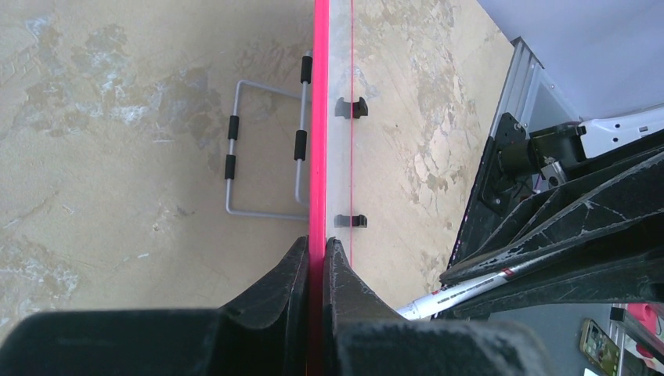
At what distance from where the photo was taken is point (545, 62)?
740 millimetres

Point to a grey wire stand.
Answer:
[233, 128]

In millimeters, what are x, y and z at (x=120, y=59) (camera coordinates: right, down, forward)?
(-213, -129, 327)

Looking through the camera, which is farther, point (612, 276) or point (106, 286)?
point (106, 286)

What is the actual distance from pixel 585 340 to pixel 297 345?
824 mm

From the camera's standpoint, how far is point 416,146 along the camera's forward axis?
523 mm

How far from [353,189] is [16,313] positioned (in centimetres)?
34.8

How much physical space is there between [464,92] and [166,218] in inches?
20.60

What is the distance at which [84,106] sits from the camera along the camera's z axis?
307 millimetres

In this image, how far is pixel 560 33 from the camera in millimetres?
673

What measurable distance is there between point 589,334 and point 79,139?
0.906m

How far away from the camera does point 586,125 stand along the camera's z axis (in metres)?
0.477

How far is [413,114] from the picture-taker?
52.7cm

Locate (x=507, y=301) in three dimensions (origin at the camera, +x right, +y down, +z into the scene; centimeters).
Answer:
(7.9, 5.2, 15.5)

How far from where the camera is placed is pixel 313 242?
0.396 feet

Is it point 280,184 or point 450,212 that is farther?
point 450,212

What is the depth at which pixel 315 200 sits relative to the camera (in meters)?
0.123

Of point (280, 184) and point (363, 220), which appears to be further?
point (363, 220)
